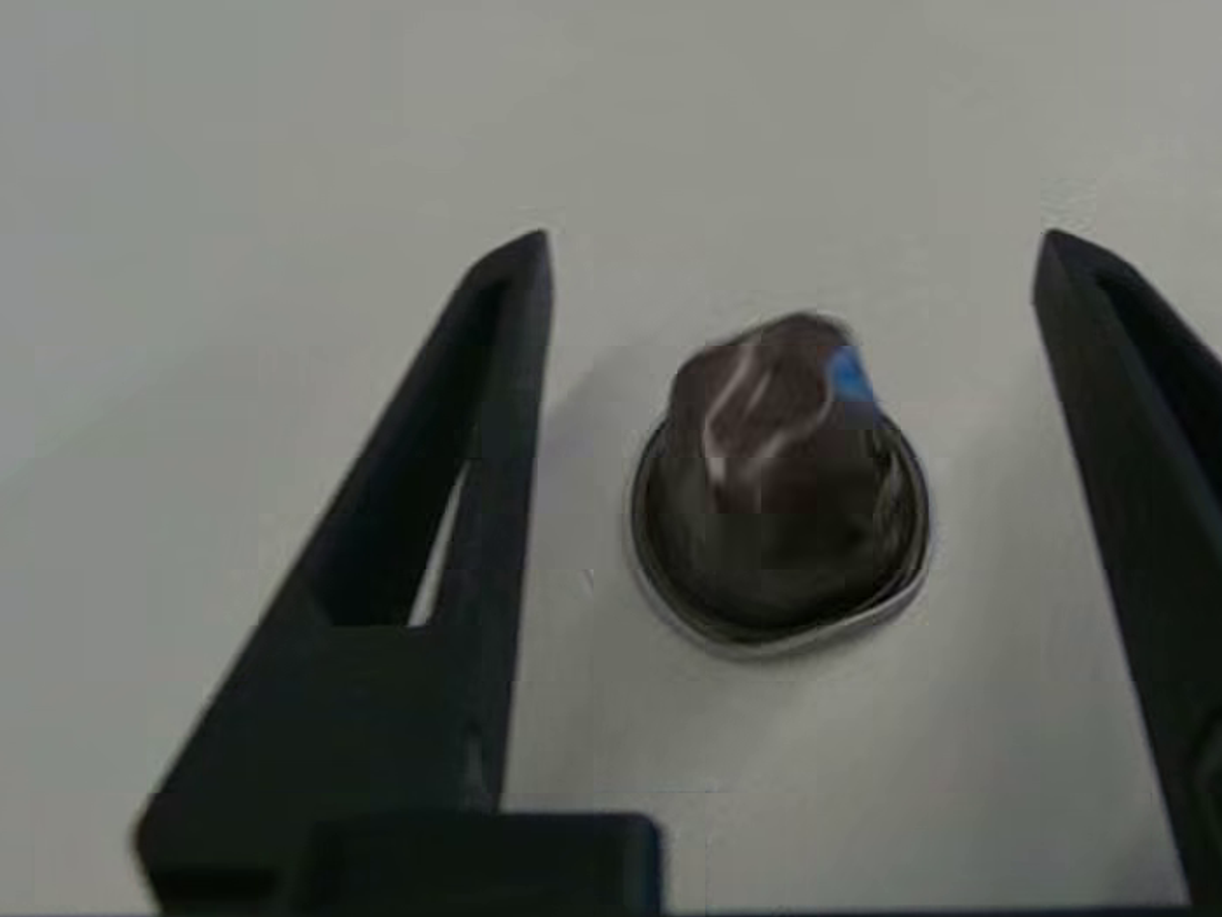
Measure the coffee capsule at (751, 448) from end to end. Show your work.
True size ≈ 3.6 cm
Edge pixels: (709, 346), (825, 625)
Apparent size = √((825 − 709)² + (625 − 346)²) = 302 px
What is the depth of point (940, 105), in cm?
18.2
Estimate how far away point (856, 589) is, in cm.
13.1
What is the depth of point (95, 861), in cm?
12.3
